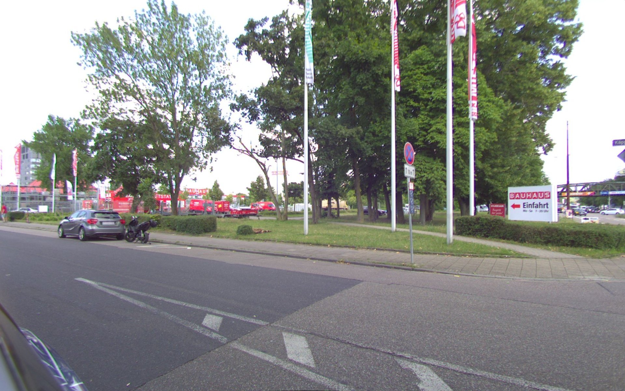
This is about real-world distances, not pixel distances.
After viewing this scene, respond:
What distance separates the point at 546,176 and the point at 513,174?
20.4 metres

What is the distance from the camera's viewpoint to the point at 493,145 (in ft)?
82.9

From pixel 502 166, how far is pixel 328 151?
46.8 feet

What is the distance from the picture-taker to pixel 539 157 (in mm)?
39266

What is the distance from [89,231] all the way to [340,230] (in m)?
12.0

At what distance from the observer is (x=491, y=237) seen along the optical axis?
13.9m

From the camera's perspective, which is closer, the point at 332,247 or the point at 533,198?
the point at 332,247

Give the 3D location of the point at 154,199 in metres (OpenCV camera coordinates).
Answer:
(-12.64, 0.43, 26.71)

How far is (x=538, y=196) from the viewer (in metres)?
18.7

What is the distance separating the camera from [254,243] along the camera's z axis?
1367 centimetres

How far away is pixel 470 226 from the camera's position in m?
14.1

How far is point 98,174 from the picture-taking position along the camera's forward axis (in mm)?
32482

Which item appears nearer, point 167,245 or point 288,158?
point 167,245

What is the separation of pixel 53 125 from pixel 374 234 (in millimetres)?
85726

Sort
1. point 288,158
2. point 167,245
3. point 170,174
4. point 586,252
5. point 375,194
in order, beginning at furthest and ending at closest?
1. point 170,174
2. point 375,194
3. point 288,158
4. point 167,245
5. point 586,252

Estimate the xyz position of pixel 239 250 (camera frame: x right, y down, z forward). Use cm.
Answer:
(-244, 196, 1159)

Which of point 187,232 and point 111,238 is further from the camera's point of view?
point 187,232

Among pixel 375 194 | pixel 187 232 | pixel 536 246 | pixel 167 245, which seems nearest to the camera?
pixel 536 246

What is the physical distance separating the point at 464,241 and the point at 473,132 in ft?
22.3

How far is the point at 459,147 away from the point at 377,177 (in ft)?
21.1

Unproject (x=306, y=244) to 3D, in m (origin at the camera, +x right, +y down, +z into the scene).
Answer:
(-0.05, 1.89, 12.49)

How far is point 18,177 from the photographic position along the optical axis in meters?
52.3

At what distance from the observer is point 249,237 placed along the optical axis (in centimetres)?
1486
